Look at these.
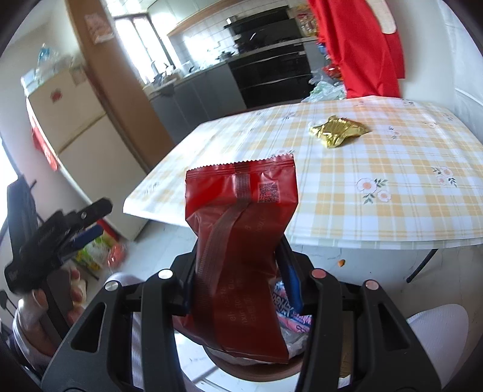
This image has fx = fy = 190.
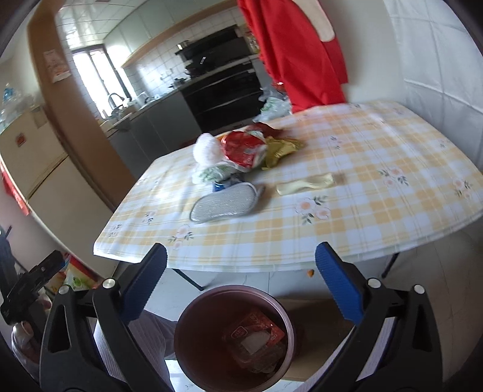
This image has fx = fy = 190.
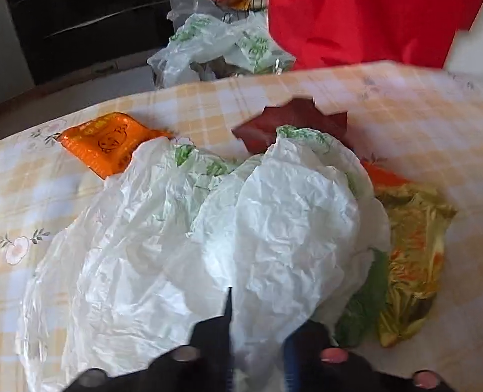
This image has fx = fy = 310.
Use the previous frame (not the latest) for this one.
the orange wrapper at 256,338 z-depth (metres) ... 0.38
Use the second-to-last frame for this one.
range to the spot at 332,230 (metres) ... 0.27
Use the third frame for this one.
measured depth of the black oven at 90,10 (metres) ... 1.31
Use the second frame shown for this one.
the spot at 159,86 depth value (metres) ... 2.35
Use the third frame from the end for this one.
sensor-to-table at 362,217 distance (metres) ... 0.24
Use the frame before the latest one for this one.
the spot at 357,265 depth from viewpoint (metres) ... 0.61
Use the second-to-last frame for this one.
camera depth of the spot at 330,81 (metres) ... 0.53
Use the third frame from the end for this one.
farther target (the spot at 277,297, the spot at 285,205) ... spot at 277,297
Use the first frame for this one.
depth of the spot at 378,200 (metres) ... 0.25
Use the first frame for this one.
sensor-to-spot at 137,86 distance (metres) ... 1.09
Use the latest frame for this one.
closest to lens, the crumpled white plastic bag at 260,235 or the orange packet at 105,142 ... crumpled white plastic bag
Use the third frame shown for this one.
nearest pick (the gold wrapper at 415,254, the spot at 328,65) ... gold wrapper at 415,254
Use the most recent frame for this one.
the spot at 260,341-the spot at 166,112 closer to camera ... spot at 260,341
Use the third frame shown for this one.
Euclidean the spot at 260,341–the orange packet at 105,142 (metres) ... 0.26
